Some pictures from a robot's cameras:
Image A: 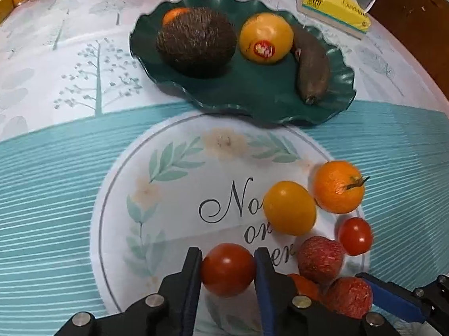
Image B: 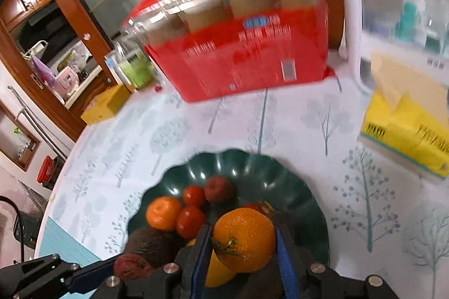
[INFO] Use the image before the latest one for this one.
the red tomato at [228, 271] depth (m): 0.11
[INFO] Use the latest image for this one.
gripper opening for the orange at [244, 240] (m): 0.04
